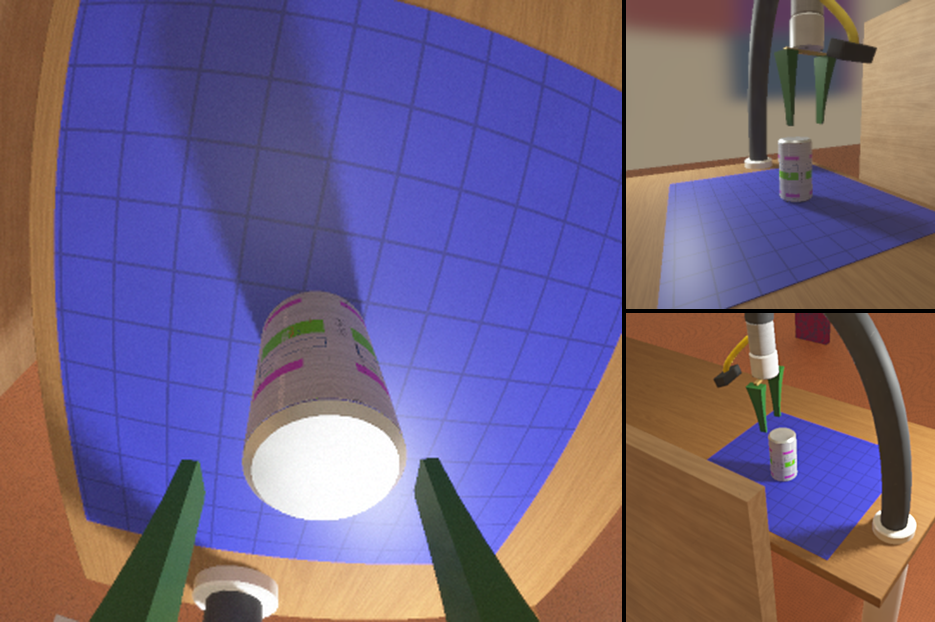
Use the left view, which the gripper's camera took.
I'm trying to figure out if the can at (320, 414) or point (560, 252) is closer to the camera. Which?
The can at (320, 414)
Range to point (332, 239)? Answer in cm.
24.7 cm
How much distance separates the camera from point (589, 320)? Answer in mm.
274 mm
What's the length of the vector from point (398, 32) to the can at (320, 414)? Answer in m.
0.205 m
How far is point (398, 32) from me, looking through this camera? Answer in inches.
7.9 in
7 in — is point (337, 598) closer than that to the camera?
No
